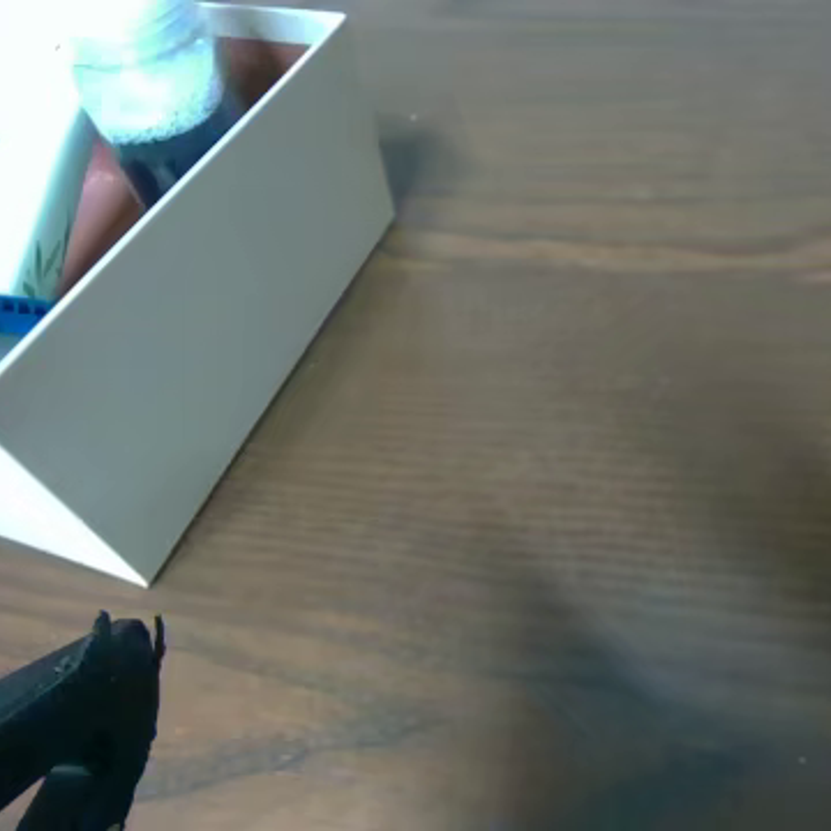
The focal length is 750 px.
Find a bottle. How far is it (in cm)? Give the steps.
Position in the image: (160, 102)
Opposite edges: (91, 116), (217, 53)
Apparent span = √((217 − 91)² + (116 − 53)²) = 141 px
Physical span ≈ 4.3 cm
Distance = focal length × physical span / apparent span = 750 × 4.3 / 141 = 22.9 cm
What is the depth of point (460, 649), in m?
0.215
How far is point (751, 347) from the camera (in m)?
0.276
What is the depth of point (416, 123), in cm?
38.8
